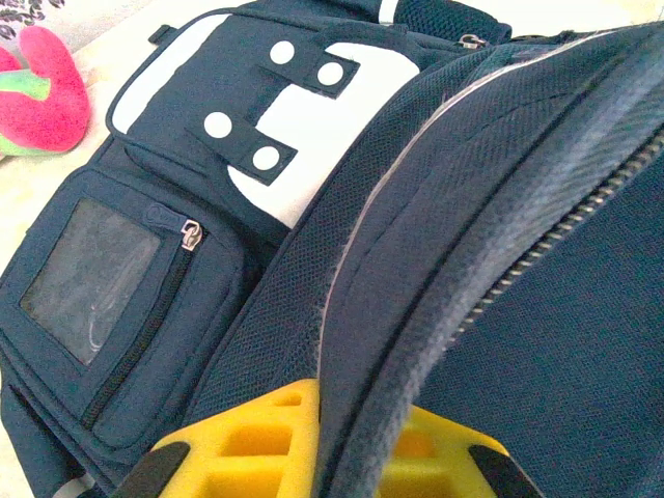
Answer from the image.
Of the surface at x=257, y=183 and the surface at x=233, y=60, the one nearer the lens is the surface at x=257, y=183.
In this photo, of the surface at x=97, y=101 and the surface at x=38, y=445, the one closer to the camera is the surface at x=38, y=445.
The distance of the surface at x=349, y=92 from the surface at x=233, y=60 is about 3 inches.
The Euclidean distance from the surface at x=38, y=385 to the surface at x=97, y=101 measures 12 inches.
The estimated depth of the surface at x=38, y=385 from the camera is 8 inches.
